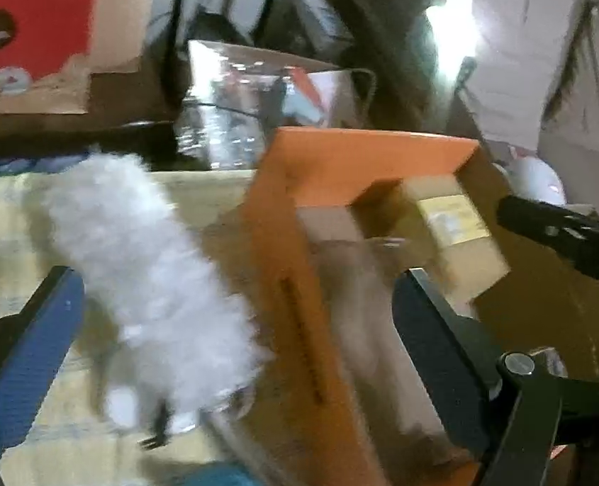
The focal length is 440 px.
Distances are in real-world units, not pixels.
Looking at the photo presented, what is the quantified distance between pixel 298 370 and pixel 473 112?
0.830 metres

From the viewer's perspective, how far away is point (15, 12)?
39.6 cm

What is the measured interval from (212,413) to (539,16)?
1.148 meters

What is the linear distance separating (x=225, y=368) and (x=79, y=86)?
0.497m

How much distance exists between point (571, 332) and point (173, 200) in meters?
0.382

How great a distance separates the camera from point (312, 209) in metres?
0.412

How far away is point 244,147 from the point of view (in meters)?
0.629

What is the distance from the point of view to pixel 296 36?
981mm

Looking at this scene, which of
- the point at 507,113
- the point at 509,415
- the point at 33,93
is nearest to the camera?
the point at 509,415

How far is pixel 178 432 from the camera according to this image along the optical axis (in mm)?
265

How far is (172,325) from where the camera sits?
23.0 centimetres

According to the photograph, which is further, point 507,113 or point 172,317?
point 507,113

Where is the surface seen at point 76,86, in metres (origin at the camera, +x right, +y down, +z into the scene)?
(-0.314, -0.216, 0.536)

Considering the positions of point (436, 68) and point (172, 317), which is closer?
point (172, 317)

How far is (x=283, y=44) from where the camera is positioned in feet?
3.376

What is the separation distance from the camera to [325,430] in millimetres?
262

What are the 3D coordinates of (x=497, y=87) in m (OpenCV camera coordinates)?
(0.485, -0.344, 0.930)

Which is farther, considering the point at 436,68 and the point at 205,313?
the point at 436,68

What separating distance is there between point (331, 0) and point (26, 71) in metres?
0.787

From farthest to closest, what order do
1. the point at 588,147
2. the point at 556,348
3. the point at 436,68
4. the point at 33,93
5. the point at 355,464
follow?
the point at 588,147 → the point at 436,68 → the point at 33,93 → the point at 556,348 → the point at 355,464

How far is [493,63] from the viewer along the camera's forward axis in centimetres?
89.5

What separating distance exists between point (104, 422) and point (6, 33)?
478 millimetres

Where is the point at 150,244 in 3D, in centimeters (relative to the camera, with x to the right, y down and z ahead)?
(-8.7, 0.3, 24.8)
